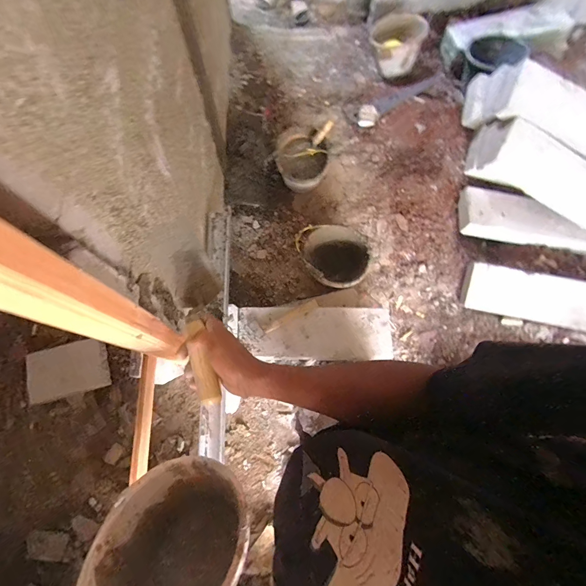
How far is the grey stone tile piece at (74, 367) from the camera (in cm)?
130.7
